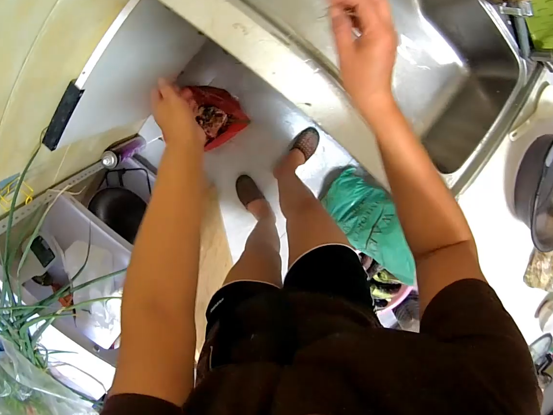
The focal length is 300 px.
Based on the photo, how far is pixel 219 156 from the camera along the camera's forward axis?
1.26 m

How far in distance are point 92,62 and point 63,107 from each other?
10.4 cm

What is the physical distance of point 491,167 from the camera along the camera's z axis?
0.47 metres

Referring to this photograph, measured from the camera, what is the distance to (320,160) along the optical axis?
1.21m

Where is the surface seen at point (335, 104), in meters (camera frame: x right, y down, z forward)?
(0.088, -0.150, 0.414)

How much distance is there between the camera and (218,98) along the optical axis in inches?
40.86

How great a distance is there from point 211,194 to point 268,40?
869mm

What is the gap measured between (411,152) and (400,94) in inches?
15.46

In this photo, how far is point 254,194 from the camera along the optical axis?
122.5 centimetres

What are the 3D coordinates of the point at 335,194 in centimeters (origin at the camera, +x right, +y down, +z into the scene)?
(23.5, -4.9, 117.3)

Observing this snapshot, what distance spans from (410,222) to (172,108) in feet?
1.15

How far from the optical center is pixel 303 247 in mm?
688

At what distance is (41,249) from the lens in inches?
25.97

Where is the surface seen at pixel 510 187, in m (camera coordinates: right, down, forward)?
(0.490, -0.021, 0.479)

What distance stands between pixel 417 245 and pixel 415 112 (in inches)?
15.42

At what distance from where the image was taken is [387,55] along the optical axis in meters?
0.25

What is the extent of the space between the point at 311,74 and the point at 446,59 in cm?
42.4

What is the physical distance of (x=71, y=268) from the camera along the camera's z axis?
0.67 metres
